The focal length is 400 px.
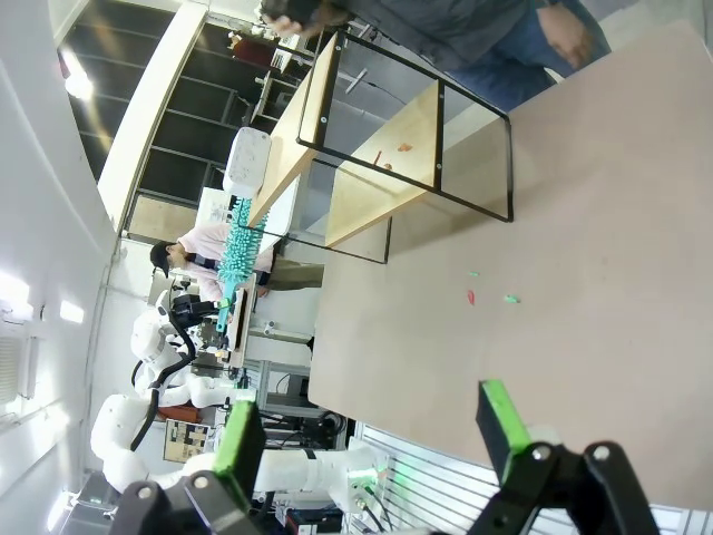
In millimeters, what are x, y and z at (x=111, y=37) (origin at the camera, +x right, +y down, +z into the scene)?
(-3807, -3711, 4593)

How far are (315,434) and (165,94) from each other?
523.8 cm

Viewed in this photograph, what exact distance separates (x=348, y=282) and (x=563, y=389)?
0.749 meters

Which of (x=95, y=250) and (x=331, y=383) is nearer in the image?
(x=331, y=383)

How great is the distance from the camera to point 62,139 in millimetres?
2328

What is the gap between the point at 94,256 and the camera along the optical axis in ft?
13.404

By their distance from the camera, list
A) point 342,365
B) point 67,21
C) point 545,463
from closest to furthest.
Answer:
point 545,463 → point 342,365 → point 67,21

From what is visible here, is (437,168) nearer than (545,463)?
No

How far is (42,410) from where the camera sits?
2810 mm

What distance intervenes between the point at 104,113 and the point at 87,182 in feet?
7.551

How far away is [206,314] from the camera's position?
1.065 meters

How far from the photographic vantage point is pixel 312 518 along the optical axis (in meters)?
2.117

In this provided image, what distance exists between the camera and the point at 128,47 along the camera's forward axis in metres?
4.735

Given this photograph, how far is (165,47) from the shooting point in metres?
5.012

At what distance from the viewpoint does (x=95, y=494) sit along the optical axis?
12.994 feet

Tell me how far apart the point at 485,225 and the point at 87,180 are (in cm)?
386.5

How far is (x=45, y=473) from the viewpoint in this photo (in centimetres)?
286.5

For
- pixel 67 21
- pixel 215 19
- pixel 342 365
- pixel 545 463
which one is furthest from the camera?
pixel 215 19

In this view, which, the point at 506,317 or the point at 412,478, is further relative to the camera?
the point at 412,478

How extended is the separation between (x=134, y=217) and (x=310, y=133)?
18.960ft

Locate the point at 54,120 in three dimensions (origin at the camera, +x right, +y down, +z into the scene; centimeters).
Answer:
(-210.9, -108.1, 206.6)

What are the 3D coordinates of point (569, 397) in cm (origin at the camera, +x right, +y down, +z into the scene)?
(26.7, 15.2, 43.8)

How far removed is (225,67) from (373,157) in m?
6.226
